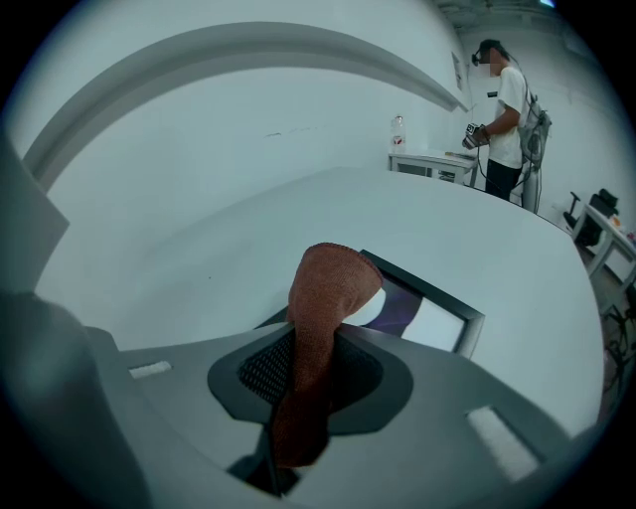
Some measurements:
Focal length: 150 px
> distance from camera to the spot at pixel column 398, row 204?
Close to 29.2 cm.
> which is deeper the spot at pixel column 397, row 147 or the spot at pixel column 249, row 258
The spot at pixel column 397, row 147, by depth.
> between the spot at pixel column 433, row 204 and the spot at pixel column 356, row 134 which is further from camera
That would be the spot at pixel column 356, row 134.
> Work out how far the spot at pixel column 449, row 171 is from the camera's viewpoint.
Somewhere near 68.5 cm.
